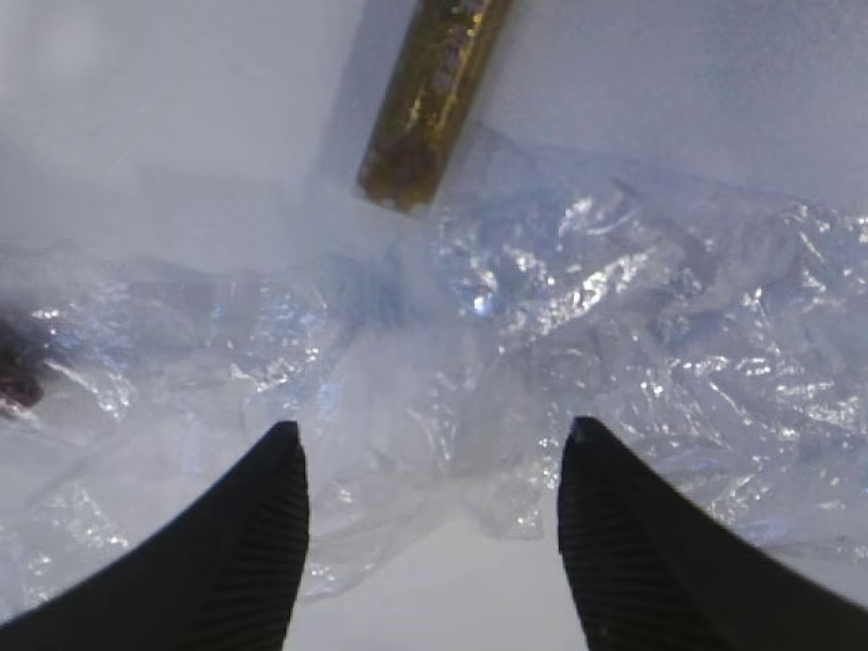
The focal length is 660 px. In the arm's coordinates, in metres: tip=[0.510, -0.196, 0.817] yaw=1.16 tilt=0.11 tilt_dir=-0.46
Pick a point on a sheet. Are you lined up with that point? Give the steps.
Sheet: at (543, 339)
Spot straight below the gripper: (429, 359)
Gap right in the image ~ 0.024 m
Gap up in the image ~ 0.005 m
Image right, in the arm's axes = (cos(yaw), sin(yaw)) = (cos(1.16), sin(1.16)) = (0.399, 0.917)
Image up, in the arm's axes = (-sin(yaw), cos(yaw)) = (-0.917, 0.399)
Move = gap right * image right + gap up * image up = 0.024 * (0.399, 0.917) + 0.005 * (-0.917, 0.399) = (0.005, 0.024) m
Goal = tip + move = (0.510, -0.196) + (0.005, 0.024) = (0.515, -0.172) m
Length of the move = sqrt(0.005**2 + 0.024**2) = 0.025 m
Lined up (within 0.02 m)? 0.025 >= 0.02, so no
